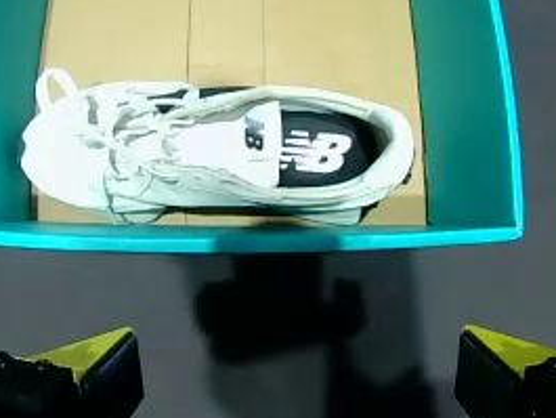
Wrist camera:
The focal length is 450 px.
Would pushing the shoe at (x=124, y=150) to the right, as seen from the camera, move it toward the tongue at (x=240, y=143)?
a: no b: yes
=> b
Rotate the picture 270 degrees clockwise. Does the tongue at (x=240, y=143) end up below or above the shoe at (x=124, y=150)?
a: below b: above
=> b
